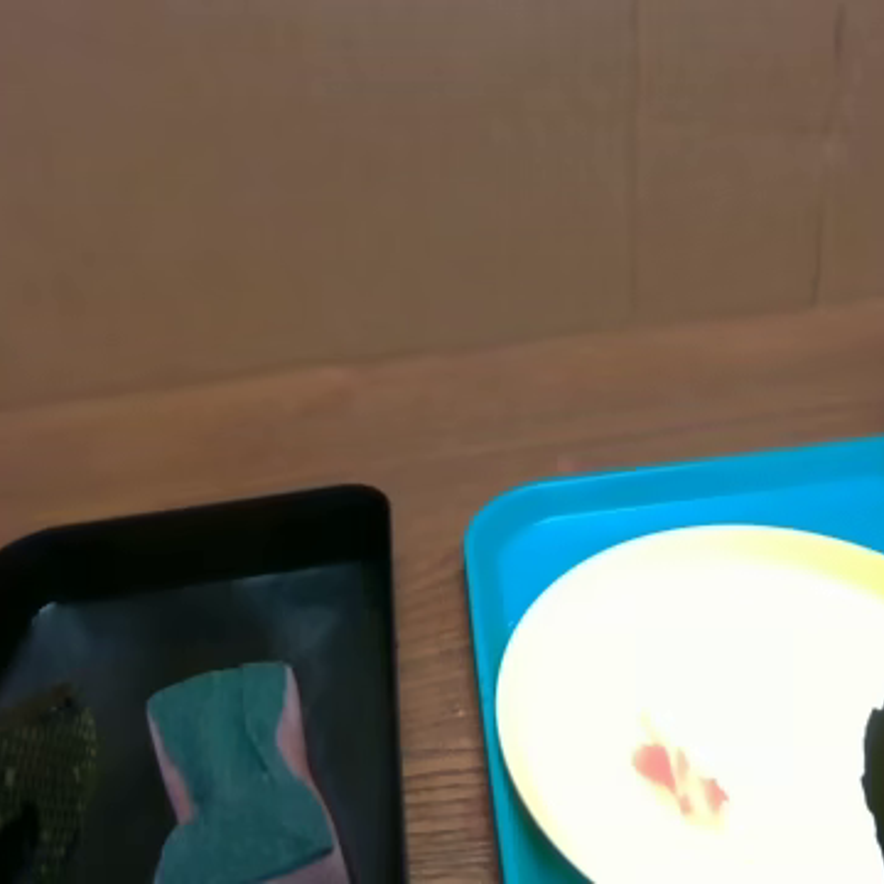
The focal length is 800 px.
Which direction of camera yaw, right or left, would take the plate seen at column 710, row 651 farther from the middle of the image?
Left.

Suppose the picture is rotated 270 degrees clockwise. Is the sponge then in the bottom or top half?
Bottom.

If the gripper shifted slightly left, as seen from its camera, would its distance to the sponge become larger or smaller?
Smaller.

